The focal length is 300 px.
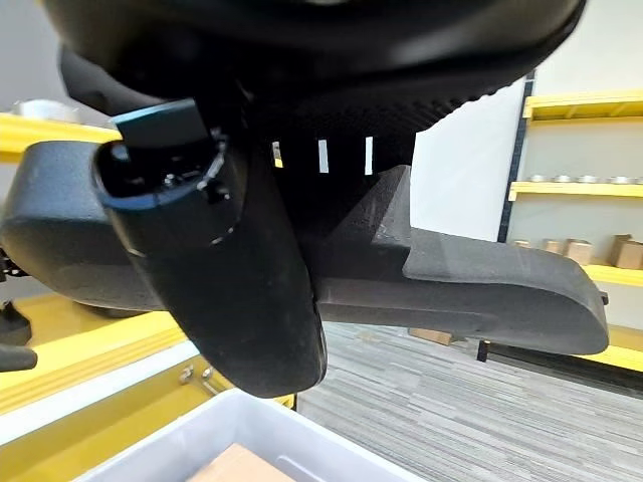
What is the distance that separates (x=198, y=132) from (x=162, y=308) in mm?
72

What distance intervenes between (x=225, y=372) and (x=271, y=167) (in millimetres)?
56

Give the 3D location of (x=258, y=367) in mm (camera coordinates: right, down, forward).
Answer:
(-16, 31, 79)

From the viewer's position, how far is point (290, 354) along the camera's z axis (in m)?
0.080

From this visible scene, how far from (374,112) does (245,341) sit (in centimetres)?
5.9

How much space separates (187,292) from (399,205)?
0.187ft

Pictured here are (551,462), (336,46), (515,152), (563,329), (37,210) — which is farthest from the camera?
(515,152)

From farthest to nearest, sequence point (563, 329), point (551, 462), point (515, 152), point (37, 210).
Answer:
point (515, 152)
point (551, 462)
point (563, 329)
point (37, 210)

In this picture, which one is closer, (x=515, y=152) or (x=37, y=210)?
(x=37, y=210)

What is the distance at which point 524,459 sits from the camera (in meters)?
1.071

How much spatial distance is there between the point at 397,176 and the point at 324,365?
0.063m

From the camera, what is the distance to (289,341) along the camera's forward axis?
7.7 centimetres

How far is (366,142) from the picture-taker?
0.082 metres

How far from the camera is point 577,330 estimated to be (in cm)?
10.5

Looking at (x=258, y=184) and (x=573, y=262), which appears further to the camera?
(x=573, y=262)

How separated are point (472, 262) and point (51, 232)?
117mm

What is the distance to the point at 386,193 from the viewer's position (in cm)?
8.2

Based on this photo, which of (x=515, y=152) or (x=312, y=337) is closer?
(x=312, y=337)

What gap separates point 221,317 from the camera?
68 mm

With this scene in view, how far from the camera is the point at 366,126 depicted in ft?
0.213

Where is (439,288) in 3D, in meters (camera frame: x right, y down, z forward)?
(0.034, 0.011, 0.087)

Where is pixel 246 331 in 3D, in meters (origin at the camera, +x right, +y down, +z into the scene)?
(-0.017, 0.020, 0.071)

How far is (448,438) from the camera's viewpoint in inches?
46.23
